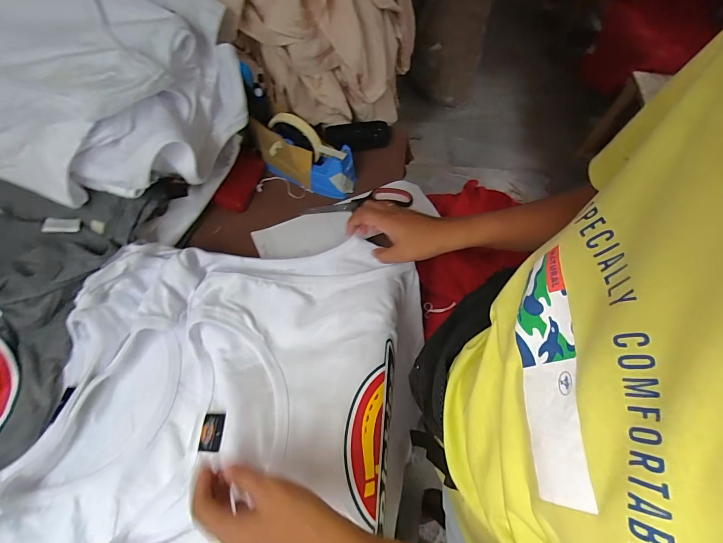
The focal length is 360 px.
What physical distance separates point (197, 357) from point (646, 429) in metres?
0.437

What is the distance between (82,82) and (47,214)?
164mm

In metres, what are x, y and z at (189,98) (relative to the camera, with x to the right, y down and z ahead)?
(-0.202, -0.203, 0.419)

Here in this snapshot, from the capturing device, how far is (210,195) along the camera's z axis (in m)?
0.530

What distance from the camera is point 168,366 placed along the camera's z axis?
43.3 centimetres

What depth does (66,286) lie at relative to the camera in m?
0.435

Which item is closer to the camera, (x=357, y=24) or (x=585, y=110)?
(x=357, y=24)

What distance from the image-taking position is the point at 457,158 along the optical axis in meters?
1.706

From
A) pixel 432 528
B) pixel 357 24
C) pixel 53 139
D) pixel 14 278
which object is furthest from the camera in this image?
pixel 432 528

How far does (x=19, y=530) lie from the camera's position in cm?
34.9

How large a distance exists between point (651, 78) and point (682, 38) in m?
0.552

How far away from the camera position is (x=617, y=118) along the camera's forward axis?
149.1 cm

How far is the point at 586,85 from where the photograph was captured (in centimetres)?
172.0

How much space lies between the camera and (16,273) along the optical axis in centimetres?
41.0

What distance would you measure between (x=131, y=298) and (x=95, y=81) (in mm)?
245

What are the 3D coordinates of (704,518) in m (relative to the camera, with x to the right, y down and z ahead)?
(0.128, 0.092, 0.133)

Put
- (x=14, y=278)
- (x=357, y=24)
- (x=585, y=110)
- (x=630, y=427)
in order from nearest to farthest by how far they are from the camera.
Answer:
(x=630, y=427) → (x=14, y=278) → (x=357, y=24) → (x=585, y=110)

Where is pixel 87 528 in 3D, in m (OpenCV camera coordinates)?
(-0.275, 0.258, 0.358)

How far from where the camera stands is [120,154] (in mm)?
390

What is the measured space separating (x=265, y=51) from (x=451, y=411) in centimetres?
54.4

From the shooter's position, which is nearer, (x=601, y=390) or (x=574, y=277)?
(x=601, y=390)

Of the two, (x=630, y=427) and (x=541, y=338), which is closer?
(x=630, y=427)

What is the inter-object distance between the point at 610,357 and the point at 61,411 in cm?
51.5
